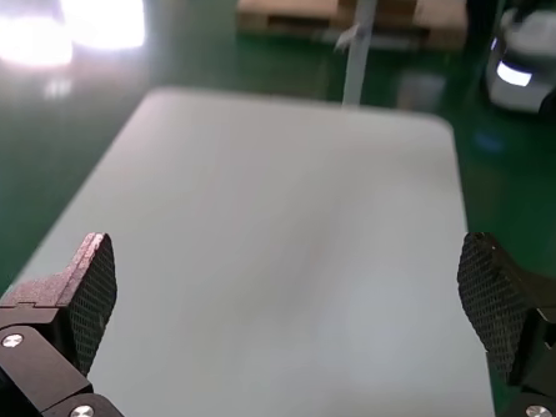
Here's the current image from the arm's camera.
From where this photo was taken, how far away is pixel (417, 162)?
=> ~87 cm.
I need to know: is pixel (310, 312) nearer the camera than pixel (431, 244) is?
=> Yes.
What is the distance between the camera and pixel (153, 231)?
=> ~69 cm.
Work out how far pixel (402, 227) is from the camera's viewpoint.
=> ~76 cm.
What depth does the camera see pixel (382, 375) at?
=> ~60 cm.
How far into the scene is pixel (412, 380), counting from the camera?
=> ~60 cm.
